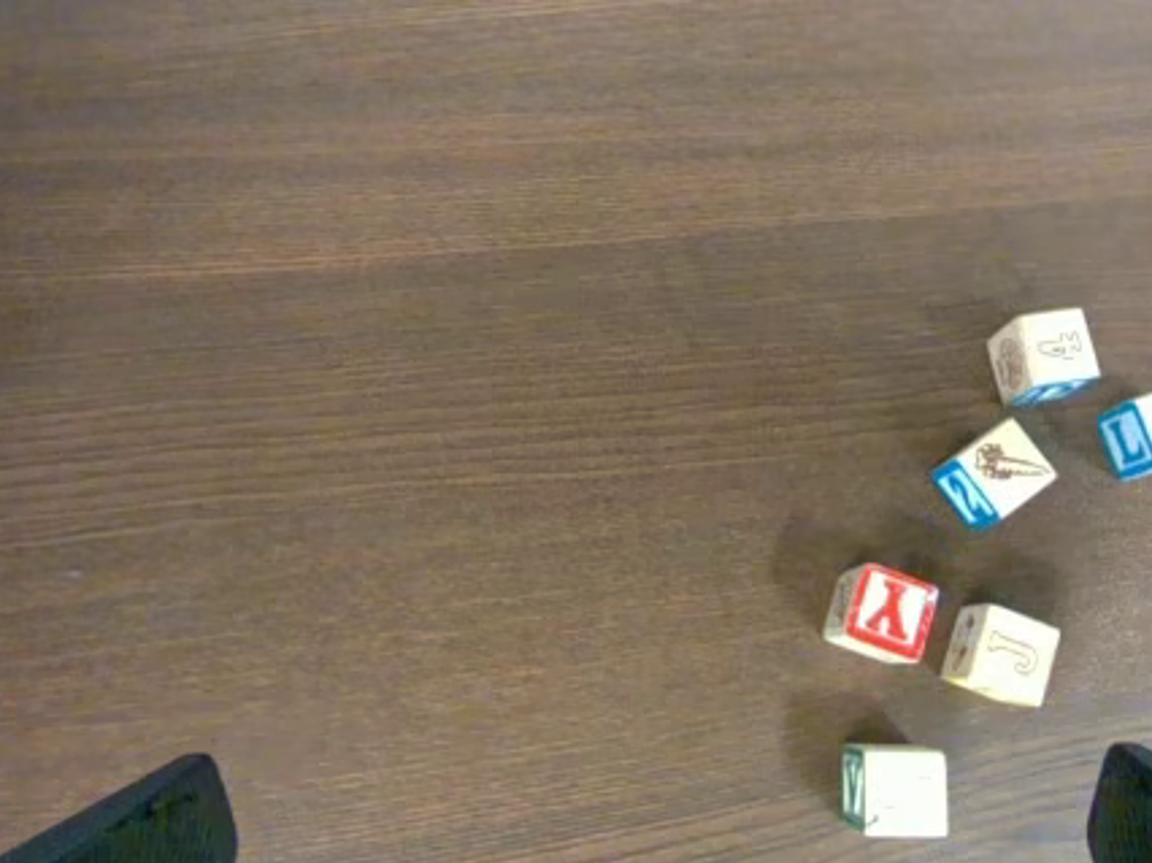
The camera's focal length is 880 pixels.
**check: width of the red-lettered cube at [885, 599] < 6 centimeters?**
yep

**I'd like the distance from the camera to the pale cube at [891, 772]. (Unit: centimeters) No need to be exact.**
32

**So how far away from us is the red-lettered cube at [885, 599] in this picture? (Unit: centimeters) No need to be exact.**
33

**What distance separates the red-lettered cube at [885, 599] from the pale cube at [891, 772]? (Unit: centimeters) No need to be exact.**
6

